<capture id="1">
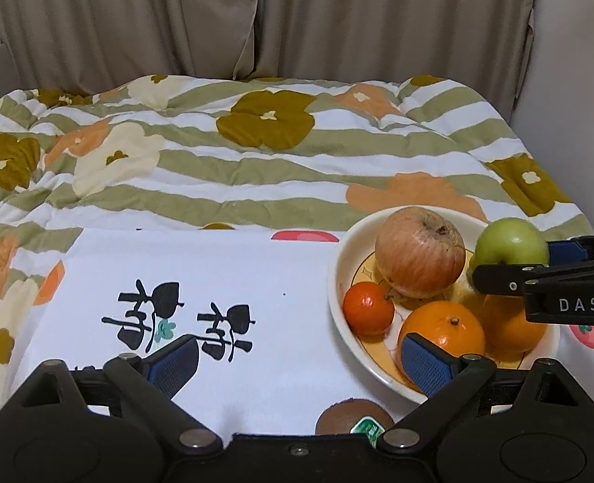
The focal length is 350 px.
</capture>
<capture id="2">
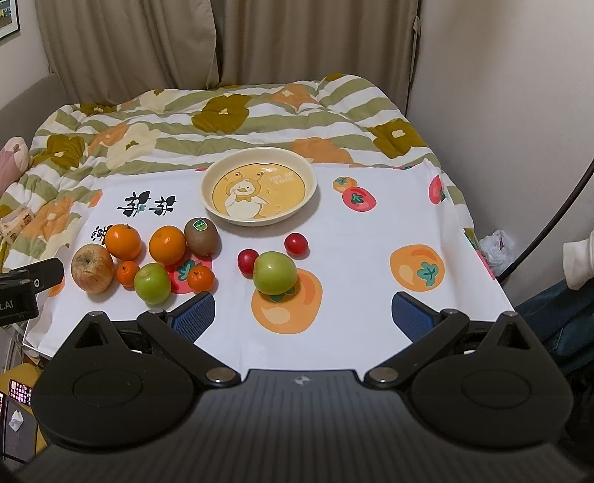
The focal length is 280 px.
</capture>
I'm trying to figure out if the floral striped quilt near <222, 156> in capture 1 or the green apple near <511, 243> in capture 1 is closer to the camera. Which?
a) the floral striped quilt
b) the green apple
b) the green apple
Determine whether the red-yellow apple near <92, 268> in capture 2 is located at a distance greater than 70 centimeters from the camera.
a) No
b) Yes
a) No
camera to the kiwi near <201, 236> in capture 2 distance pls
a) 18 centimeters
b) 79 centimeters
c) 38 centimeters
c) 38 centimeters
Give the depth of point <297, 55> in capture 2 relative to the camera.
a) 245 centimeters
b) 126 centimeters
b) 126 centimeters
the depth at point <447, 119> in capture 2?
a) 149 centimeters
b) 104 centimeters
b) 104 centimeters
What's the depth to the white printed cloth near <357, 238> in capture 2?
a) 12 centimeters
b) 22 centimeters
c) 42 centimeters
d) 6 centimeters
c) 42 centimeters
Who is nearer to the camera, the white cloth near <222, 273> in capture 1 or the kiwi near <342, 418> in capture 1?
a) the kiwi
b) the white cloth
a) the kiwi
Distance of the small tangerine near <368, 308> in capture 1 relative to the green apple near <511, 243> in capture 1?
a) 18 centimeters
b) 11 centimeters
b) 11 centimeters
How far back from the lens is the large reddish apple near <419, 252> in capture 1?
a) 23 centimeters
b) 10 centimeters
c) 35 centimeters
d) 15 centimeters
a) 23 centimeters
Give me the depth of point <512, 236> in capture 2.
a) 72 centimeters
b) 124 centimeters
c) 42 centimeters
a) 72 centimeters
